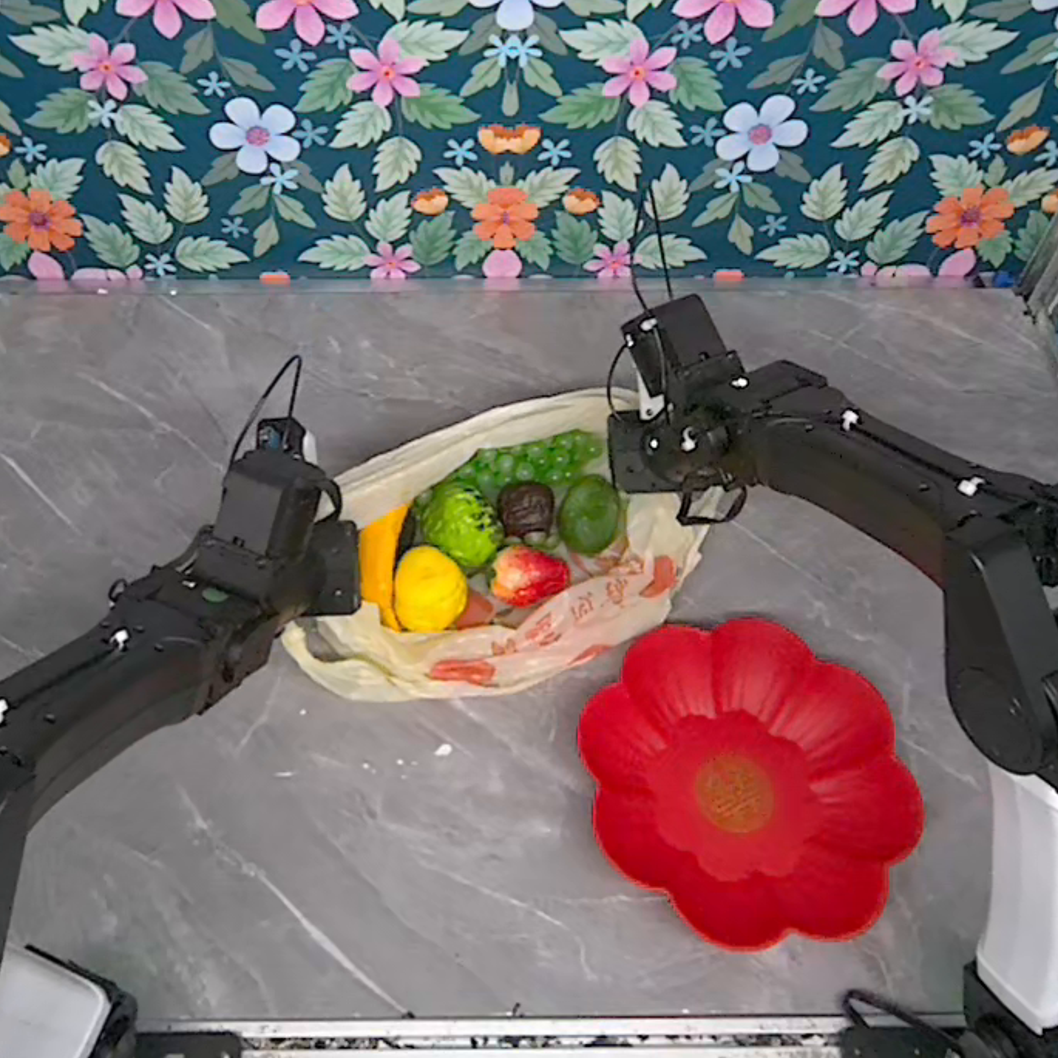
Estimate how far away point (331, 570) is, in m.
0.827
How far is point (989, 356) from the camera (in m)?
1.190
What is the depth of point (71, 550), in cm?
102.6
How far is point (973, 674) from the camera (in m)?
0.564
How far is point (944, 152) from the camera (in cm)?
113.9
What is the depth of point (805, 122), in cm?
111.8
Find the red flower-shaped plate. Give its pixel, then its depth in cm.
(751, 780), 89.1 cm
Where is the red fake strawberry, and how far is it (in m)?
(524, 575), 0.963 m
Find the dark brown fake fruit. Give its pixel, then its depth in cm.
(529, 510), 99.7 cm
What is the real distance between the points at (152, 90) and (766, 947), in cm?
89.3
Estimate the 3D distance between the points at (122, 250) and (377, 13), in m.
0.402
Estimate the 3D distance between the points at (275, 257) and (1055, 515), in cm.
86.0
